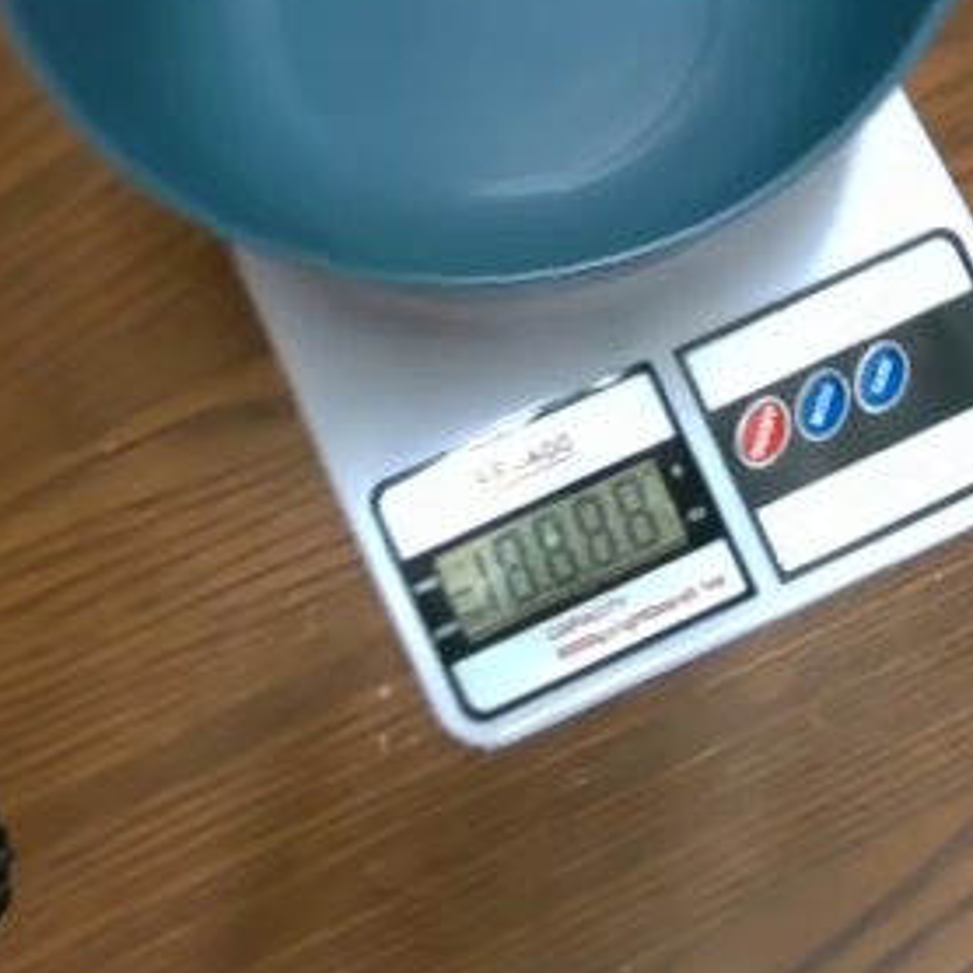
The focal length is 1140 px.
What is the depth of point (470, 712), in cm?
24.4
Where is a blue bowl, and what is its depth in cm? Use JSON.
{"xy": [463, 26], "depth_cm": 24.2}
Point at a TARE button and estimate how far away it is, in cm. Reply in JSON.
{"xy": [820, 404], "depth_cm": 24.8}
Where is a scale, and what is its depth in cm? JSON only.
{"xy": [649, 446], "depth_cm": 24.7}
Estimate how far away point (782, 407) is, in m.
0.248
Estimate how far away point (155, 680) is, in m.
0.261
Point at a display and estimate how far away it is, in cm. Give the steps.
Pixel: (596, 533)
Opposite edges: (451, 601), (671, 499)
Apparent size = sqrt((671 - 451)**2 + (601 - 499)**2) = 242 px
Physical size ~ 5.2 cm
Depth = focal length * physical size / apparent size = 1140 * 5.2 / 242 = 24.5 cm
